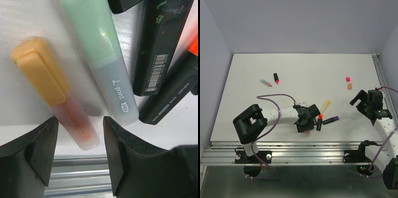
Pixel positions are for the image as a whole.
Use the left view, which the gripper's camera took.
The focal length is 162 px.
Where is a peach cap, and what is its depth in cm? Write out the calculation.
Position in the image: (38, 69)
Edges: (22, 43), (65, 99)
Span in pixels = √((65 - 22)² + (99 - 43)²) = 71 px
Real span ≈ 4.5 cm
Depth = focal length · real span / span in pixels = 162 · 4.5 / 71 = 10.3 cm
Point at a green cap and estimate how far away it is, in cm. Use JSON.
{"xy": [93, 33], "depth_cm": 9.0}
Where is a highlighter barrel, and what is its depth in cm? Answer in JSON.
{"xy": [72, 115], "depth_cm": 12.9}
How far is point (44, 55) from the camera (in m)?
0.094
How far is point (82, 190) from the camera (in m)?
0.254
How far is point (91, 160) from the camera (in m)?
0.215
